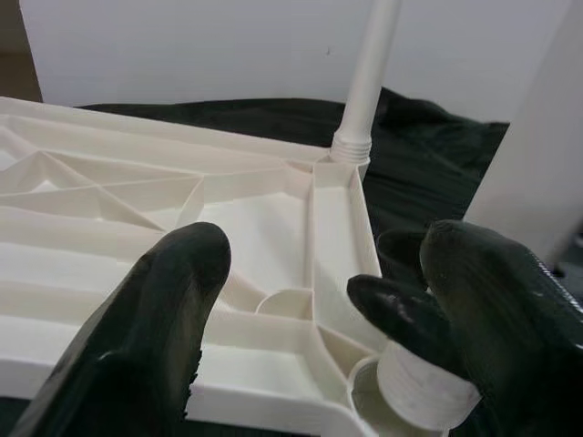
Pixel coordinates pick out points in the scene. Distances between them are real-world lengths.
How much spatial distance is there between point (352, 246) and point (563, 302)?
0.263 meters

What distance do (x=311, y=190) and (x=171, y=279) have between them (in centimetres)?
32.3

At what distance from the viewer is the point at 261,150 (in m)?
0.441

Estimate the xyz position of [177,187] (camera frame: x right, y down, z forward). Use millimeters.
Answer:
(-109, -28, 338)

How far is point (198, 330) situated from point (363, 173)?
37.4 centimetres

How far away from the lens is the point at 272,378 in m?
0.200

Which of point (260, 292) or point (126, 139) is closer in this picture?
point (260, 292)

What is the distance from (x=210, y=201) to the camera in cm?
35.2

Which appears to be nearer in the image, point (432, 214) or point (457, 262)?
point (457, 262)

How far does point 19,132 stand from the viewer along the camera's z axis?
38.9 centimetres

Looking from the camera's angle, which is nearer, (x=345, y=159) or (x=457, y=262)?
(x=457, y=262)

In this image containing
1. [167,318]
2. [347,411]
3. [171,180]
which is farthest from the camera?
[171,180]

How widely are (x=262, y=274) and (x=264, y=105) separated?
40.0 cm

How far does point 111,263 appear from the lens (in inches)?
10.27

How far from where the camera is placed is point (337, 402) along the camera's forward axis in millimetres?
185

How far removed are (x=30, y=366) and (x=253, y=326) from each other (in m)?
0.111

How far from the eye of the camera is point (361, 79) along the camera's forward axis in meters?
0.402

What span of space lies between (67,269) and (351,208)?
25.2 cm

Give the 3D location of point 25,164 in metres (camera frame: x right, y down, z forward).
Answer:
(-0.233, -0.046, 0.314)

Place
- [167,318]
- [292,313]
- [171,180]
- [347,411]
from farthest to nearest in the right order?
[171,180]
[292,313]
[347,411]
[167,318]

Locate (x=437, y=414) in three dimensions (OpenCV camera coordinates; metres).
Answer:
(0.061, 0.085, 0.160)

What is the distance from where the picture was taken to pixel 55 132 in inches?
15.81

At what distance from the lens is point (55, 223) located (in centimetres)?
27.4
